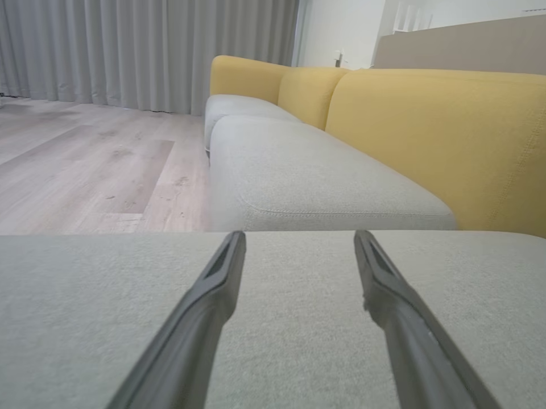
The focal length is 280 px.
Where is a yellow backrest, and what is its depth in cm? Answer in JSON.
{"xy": [493, 137], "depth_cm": 64.7}
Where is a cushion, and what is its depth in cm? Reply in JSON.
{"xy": [294, 182], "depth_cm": 60.2}
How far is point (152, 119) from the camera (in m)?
2.598
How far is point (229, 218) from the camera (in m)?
0.550
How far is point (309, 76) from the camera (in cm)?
181.7
